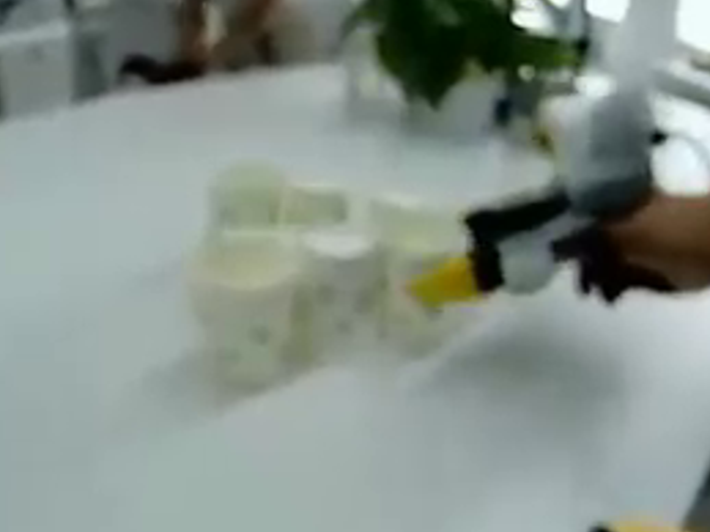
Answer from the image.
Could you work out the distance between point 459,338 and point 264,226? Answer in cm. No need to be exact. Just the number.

19

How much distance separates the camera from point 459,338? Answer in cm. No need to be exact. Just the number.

45

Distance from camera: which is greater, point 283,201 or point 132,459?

point 283,201

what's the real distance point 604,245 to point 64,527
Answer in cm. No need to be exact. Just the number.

36

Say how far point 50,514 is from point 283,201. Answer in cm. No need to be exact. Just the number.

31

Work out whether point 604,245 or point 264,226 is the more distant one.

point 264,226

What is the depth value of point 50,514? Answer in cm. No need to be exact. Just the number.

26

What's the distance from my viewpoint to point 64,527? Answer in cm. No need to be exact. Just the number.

26

